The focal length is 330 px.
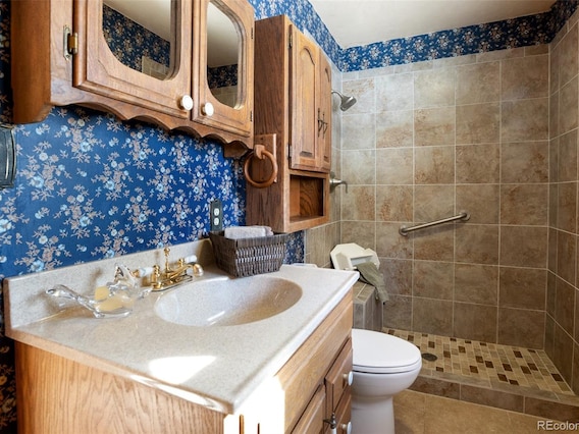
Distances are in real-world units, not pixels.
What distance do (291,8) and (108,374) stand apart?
1.99 m

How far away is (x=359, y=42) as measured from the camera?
107 inches

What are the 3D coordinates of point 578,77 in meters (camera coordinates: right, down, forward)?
(1.61, -0.78, 1.90)

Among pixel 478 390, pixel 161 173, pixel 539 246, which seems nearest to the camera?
pixel 161 173

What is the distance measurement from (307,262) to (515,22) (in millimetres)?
2242

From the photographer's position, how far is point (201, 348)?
23.6 inches

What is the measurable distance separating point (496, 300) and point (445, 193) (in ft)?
2.85

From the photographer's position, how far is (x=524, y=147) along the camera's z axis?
2.39 m

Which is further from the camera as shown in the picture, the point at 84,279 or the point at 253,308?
the point at 253,308

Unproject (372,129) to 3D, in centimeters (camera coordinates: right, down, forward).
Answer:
(68, -72, 275)

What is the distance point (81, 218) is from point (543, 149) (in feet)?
9.14

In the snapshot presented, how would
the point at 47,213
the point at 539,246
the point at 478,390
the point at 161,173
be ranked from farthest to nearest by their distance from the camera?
the point at 539,246
the point at 478,390
the point at 161,173
the point at 47,213

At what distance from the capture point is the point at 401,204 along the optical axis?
107 inches

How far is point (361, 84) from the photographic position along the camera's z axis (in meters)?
2.78

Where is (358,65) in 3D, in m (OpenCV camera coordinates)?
(0.57, -1.27, 2.80)

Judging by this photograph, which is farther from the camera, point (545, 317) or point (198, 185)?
point (545, 317)

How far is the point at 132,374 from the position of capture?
531 mm

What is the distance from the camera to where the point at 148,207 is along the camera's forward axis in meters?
1.01

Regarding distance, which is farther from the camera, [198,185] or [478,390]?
[478,390]

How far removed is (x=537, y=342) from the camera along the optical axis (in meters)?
2.41

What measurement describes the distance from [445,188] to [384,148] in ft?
1.86

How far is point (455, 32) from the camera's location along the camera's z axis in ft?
8.31

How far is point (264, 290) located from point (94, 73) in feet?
2.55
